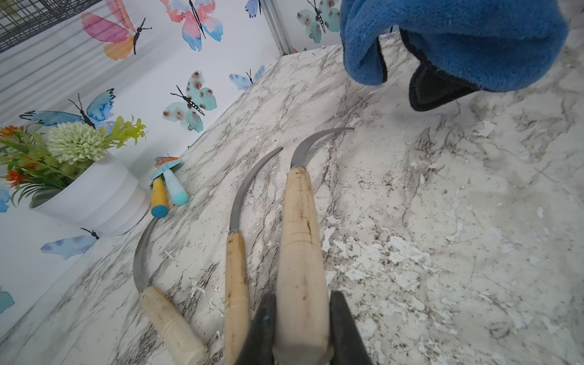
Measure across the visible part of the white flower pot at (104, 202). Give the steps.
Actual span ≈ 10.5 cm
Edges: (74, 180), (115, 234)
Span in pixels = √((115 − 74)² + (234 − 180)²) = 68 px
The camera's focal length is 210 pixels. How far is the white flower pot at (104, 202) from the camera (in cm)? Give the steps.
Depth = focal length × actual span / span in pixels = 210 × 10.5 / 68 = 32.4 cm
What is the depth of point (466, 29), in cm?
12.6
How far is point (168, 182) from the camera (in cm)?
37.6
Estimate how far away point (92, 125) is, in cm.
41.2
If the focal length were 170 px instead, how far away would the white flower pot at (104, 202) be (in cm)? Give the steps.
Depth = focal length × actual span / span in pixels = 170 × 10.5 / 68 = 26.2 cm
